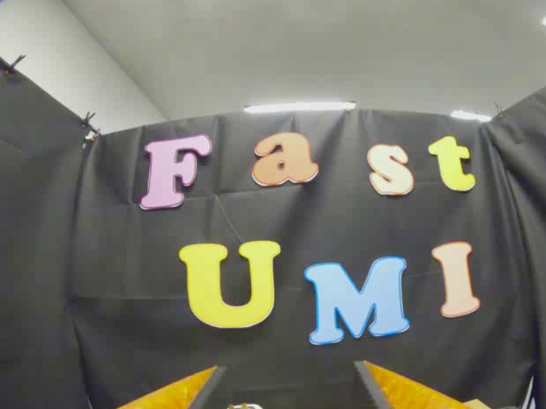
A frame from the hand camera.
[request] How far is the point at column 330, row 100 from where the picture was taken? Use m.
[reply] About 2.905m.
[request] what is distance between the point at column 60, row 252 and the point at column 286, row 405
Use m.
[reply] About 1.153m.
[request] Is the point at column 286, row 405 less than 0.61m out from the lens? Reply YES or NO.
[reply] NO.
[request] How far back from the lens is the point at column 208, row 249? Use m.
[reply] About 0.986m.
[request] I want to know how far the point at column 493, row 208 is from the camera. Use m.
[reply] About 0.842m.
